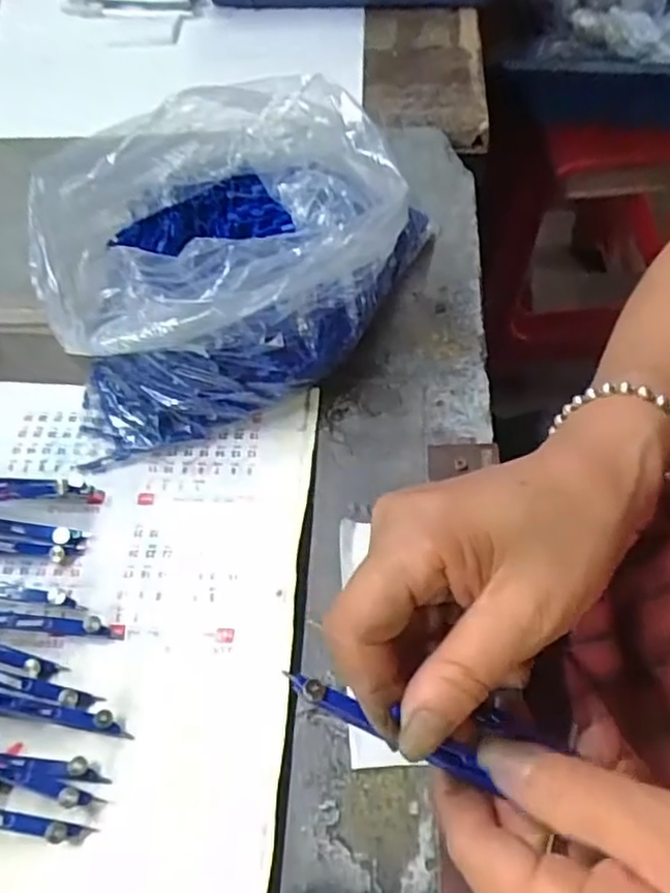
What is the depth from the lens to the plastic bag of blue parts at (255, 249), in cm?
38.8
